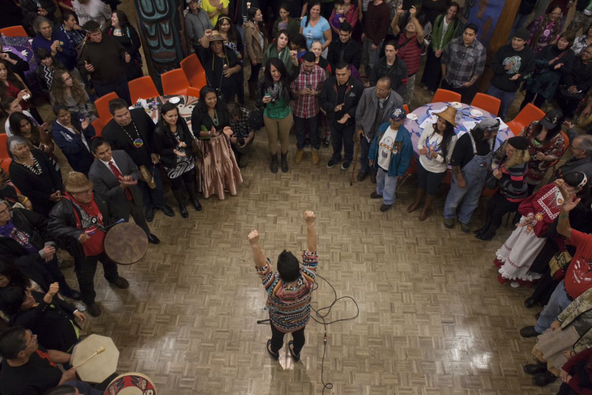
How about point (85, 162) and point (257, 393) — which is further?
point (85, 162)

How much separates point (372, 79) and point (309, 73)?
1140 millimetres

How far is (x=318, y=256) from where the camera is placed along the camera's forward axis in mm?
4938

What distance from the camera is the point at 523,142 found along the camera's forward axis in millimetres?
4223

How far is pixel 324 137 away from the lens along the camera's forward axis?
684 cm

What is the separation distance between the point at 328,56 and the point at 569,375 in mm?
5536

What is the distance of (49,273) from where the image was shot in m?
3.91

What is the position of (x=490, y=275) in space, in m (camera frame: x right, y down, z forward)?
(2.41, 0.96, 4.78)

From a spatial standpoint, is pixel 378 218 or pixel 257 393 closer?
pixel 257 393

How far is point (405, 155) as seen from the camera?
5.01 meters

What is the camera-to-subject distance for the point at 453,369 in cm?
395

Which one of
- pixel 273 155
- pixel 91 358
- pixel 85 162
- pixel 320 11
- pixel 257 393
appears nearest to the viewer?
pixel 91 358

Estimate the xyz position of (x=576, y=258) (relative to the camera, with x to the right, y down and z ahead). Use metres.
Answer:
(2.58, 0.56, 3.56)

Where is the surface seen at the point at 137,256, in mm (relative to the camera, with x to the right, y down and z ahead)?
(-1601, 595, 3900)

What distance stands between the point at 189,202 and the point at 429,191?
3404mm

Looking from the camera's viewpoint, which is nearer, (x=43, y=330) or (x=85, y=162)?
(x=43, y=330)

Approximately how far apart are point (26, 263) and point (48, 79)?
342cm

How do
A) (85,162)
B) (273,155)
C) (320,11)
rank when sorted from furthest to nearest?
(320,11) → (273,155) → (85,162)

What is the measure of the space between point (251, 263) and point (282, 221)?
81cm

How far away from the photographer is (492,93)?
636 centimetres

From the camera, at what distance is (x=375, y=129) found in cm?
544

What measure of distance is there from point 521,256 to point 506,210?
0.68 metres

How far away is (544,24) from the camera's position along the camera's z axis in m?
6.66
